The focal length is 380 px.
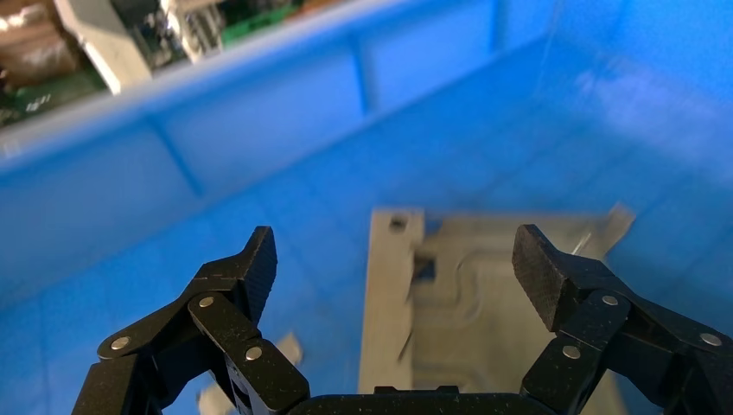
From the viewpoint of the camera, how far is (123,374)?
0.276 ft

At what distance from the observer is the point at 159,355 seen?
9.6 centimetres
